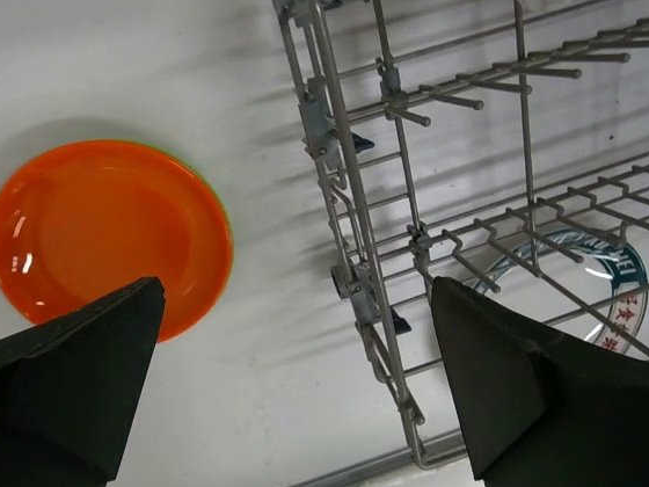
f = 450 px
Q1. Which of these is closer to the viewer: point (204, 114) or point (595, 427)?
[a] point (595, 427)
[b] point (204, 114)
A1. a

Q2. So how far away from us is point (402, 304) in this picture?
[a] 202 millimeters
[b] 389 millimeters
[c] 1445 millimeters
[d] 749 millimeters
A2. b

Q3. Say the depth of point (548, 8).
[a] 100 millimeters
[b] 183 millimeters
A3. b

Q4. distance from point (402, 304) to point (204, 114)?
[a] 341 millimeters
[b] 221 millimeters
[c] 143 millimeters
A4. b

Q5. Measure how far point (548, 8) and point (364, 140) are from each other.
[a] 185 millimeters
[b] 90 millimeters
A5. b

Q6. How far from the camera would you say point (329, 140) is?
[a] 462 millimeters
[b] 235 millimeters
A6. b

Q7. Quick one: depth of point (6, 426)?
[a] 113 millimeters
[b] 33 millimeters
[c] 50 millimeters
[d] 75 millimeters
A7. d

